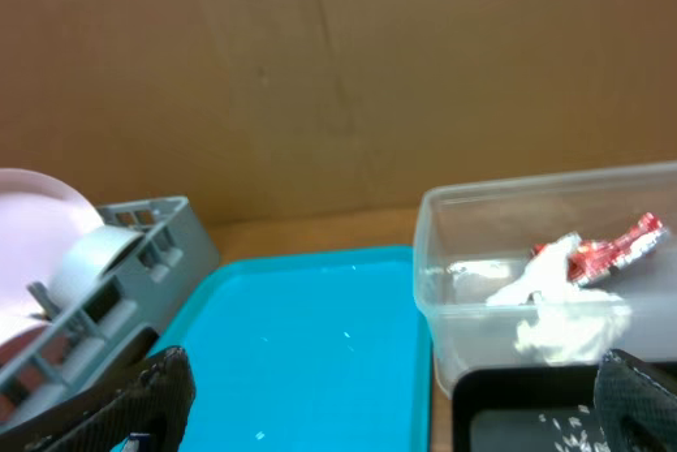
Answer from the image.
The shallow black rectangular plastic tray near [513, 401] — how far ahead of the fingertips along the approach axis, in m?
Approximately 0.173 m
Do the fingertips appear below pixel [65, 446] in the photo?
No
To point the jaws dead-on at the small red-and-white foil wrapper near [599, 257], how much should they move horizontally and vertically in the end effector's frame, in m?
Right: 0.208 m, down: 0.145 m
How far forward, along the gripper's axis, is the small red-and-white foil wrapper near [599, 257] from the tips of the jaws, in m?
Approximately 0.301 m
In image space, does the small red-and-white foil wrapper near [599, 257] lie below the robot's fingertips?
No
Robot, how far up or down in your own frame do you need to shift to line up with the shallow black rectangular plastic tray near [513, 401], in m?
Down: 0.203 m
